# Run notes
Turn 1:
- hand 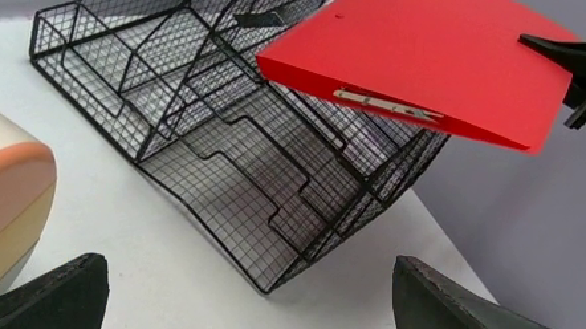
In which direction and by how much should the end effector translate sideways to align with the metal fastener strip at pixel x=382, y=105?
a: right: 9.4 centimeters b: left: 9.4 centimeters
a
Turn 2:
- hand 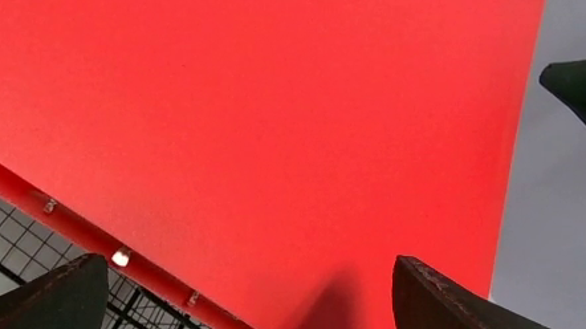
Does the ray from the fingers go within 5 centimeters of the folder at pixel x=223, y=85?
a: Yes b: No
a
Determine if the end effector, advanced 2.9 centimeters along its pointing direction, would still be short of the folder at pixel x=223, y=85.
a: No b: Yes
b
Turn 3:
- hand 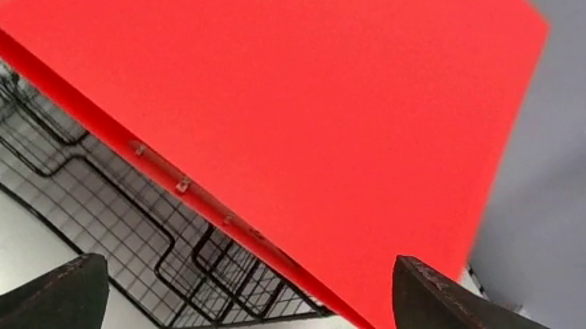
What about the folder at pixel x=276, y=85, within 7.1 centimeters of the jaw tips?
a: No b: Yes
a
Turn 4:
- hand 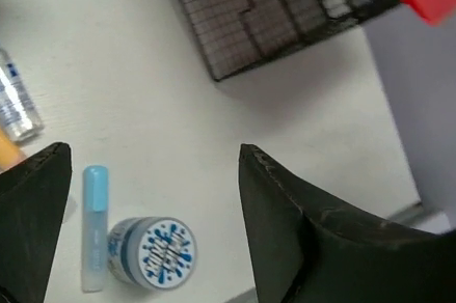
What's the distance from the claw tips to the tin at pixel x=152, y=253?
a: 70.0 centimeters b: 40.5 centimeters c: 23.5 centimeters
c
